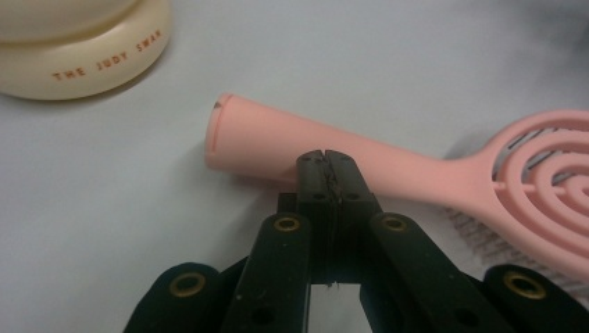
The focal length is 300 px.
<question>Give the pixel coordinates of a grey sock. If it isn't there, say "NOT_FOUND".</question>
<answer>NOT_FOUND</answer>
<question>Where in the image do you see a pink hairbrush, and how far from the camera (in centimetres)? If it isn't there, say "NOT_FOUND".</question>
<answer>417,181, 11.3 centimeters</answer>
